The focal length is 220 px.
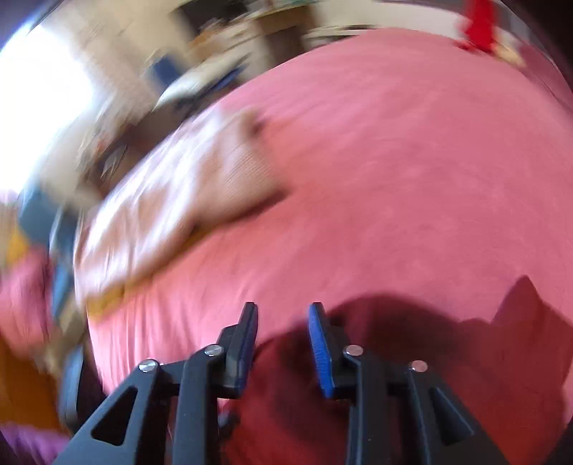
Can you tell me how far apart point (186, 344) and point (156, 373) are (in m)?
0.111

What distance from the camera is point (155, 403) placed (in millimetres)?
50

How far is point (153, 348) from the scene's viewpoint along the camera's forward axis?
6.60 inches

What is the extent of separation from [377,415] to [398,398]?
0.026 m

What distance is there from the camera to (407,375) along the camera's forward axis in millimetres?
63

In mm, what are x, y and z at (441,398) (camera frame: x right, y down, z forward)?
(52, 49, 47)

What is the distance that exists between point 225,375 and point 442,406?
7.6 cm

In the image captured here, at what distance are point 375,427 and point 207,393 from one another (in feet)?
0.160

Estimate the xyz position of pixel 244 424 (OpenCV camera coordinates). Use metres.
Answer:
(-0.024, 0.107, 0.104)

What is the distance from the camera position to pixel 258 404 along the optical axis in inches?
4.49

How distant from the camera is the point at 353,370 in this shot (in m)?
0.069

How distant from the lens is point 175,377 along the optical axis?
0.064 meters

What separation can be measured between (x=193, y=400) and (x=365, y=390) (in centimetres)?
5.1

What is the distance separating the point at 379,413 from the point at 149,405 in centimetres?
6.8

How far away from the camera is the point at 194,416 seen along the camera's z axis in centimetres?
4.3

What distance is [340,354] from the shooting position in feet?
0.250

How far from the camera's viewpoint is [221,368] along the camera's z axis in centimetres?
7.1

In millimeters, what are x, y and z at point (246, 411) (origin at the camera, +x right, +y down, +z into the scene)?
(-23, 100, 111)
